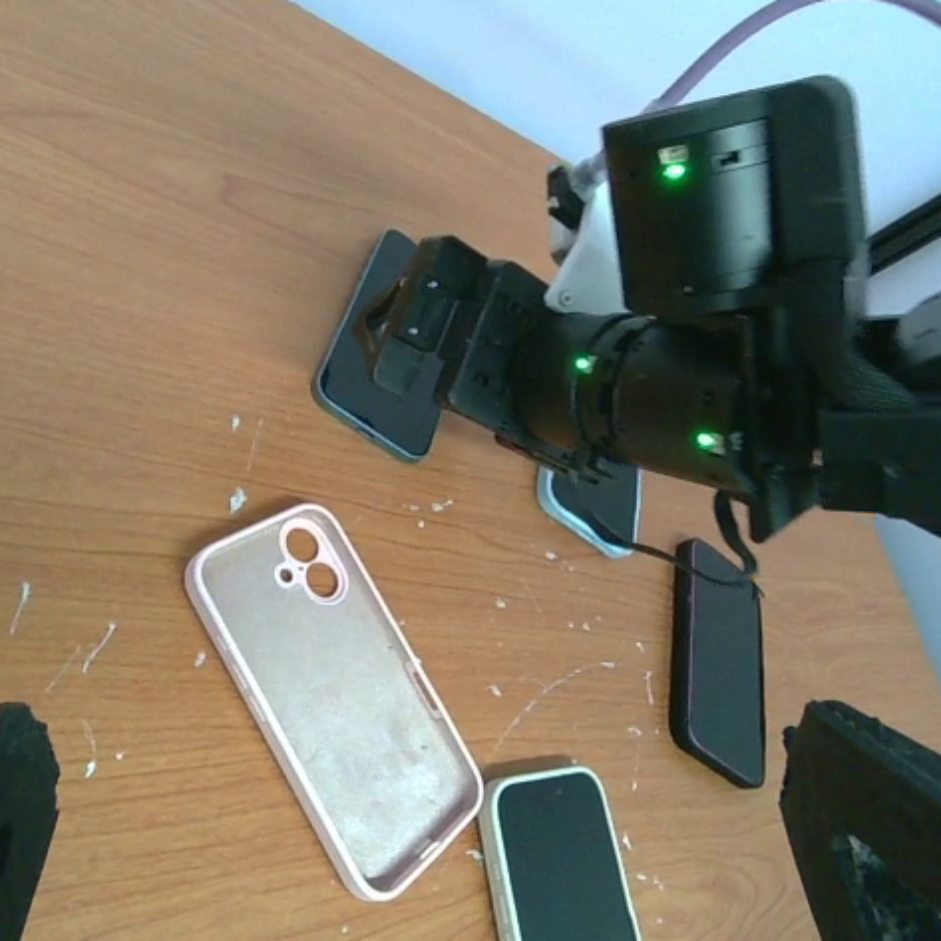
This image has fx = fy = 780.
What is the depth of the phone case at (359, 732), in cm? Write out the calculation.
True span ≈ 15.4 cm
Edges: (247, 527), (430, 862)
Span in the image = √((430 − 247)² + (862 − 527)²) = 382 px
Depth = focal length × true span / span in the image = 780 × 15.4 / 382 = 31.4 cm
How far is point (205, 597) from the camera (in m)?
0.295
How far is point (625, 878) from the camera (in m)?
0.360
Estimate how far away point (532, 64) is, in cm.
59.8
